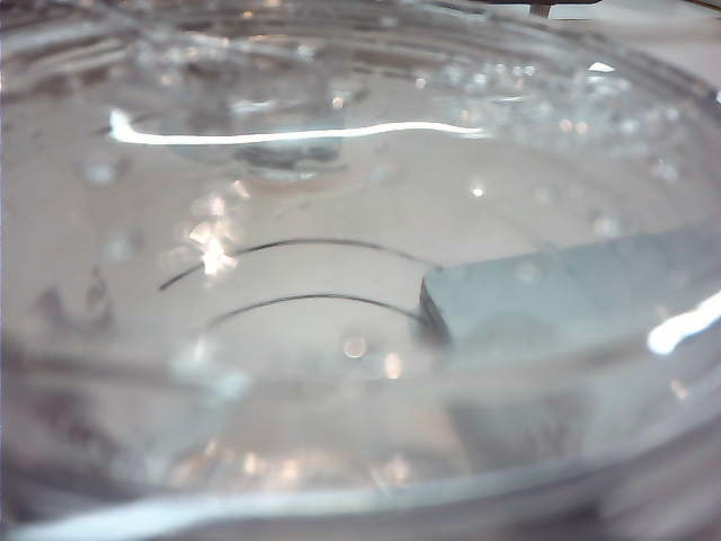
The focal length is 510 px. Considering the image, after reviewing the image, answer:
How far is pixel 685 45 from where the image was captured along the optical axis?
634 millimetres
